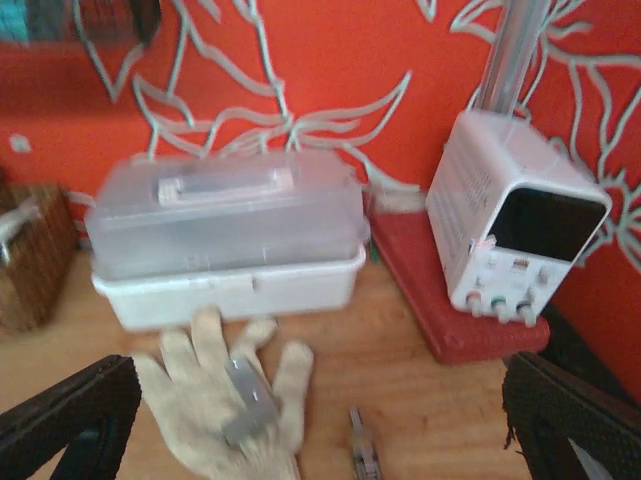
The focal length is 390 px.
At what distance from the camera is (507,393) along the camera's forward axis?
0.308 feet

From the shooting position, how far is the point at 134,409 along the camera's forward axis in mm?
95

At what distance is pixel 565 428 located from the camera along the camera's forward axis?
7.2 cm

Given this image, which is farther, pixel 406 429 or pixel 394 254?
pixel 394 254

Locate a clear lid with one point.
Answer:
[225,241]

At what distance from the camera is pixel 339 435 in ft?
1.07

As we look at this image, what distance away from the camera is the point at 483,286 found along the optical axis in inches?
14.23

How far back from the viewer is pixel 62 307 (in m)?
0.43

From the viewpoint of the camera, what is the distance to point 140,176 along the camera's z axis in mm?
397

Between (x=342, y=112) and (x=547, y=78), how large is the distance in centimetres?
23.6

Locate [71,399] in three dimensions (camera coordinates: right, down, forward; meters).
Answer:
(-0.046, 0.030, 0.072)

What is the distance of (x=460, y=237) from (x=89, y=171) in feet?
1.48

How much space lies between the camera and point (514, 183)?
30.9 centimetres

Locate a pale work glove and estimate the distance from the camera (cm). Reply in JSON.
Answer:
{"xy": [181, 391], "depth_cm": 34.6}

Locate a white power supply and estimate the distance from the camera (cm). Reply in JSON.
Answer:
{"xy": [511, 230], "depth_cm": 32.9}

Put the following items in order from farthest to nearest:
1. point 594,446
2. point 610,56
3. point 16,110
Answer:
point 16,110, point 610,56, point 594,446

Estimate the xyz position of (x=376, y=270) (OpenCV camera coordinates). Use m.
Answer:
(0.075, 0.042, 0.499)

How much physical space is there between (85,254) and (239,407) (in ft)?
1.02

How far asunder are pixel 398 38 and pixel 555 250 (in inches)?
11.59

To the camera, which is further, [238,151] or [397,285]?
[238,151]
